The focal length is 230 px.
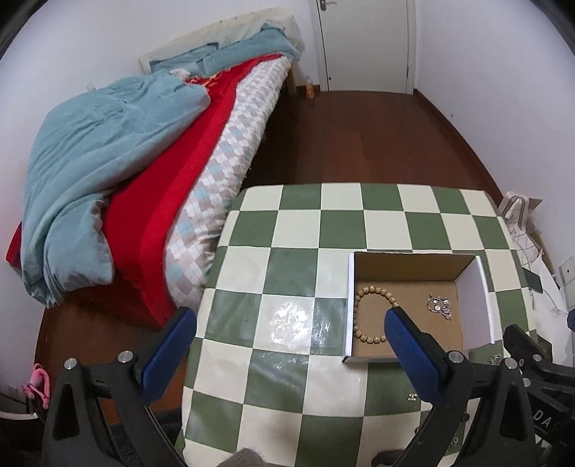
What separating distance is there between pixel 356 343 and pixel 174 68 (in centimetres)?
241.4

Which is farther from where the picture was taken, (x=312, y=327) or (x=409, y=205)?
(x=409, y=205)

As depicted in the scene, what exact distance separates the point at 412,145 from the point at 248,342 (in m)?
1.444

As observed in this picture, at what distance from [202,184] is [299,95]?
1.942m

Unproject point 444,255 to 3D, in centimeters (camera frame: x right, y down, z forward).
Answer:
(19.7, 2.6, 23.6)

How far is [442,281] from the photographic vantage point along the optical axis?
0.923ft

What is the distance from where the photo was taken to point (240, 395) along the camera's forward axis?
23.7cm

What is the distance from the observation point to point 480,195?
1.194ft

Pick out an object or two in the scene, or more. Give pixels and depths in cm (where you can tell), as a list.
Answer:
- box (349,309): 22.1 cm
- bead bracelet (373,316)
- white door (365,37)
- bed (138,167): 49.4 cm

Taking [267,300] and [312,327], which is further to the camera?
[267,300]

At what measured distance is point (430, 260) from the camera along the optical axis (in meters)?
0.248

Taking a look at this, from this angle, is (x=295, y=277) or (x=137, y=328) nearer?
(x=295, y=277)

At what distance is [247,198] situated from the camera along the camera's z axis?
450 mm

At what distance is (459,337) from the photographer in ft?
0.742

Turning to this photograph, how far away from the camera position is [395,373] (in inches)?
8.84

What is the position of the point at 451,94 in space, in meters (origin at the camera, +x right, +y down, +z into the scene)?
(1.188, -1.035, 1.107)

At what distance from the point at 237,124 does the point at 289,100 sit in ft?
4.964

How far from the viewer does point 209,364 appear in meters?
0.267
